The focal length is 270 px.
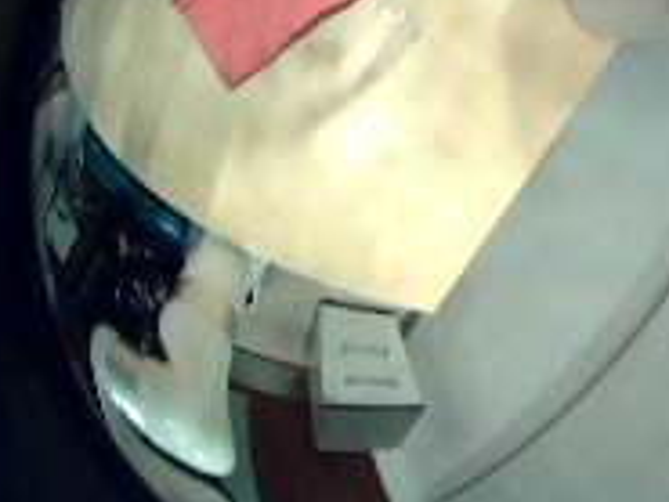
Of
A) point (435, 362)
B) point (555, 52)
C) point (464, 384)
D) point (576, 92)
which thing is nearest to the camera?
point (555, 52)

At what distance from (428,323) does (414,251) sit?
998 millimetres

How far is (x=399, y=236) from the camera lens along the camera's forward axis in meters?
0.399

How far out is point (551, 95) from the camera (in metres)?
0.250

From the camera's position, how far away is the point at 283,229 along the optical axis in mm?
405

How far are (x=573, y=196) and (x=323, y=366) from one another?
1.119 metres

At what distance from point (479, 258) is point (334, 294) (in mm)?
741

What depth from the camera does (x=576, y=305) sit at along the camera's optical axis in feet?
1.854

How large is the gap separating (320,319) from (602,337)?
3.727 feet

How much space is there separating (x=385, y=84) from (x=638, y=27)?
0.325m

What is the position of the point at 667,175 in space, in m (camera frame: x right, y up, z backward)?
(0.778, 0.134, -0.296)

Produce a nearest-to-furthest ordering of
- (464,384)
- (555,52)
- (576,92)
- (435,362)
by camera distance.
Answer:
(555,52)
(576,92)
(464,384)
(435,362)

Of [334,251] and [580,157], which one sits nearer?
[334,251]

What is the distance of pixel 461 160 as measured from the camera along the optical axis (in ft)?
1.071

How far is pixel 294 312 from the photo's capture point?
1.580m

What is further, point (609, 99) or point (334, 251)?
point (609, 99)

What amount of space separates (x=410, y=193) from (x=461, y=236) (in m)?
0.113

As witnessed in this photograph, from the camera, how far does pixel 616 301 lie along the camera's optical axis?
44.5 centimetres

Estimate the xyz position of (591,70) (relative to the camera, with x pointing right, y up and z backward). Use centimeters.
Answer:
(34.3, 26.4, -21.0)

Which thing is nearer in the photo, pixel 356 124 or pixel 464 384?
pixel 356 124

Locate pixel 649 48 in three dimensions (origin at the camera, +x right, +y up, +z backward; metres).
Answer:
(0.947, 0.667, -0.286)

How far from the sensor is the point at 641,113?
0.352 metres

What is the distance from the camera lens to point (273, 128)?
0.331 meters
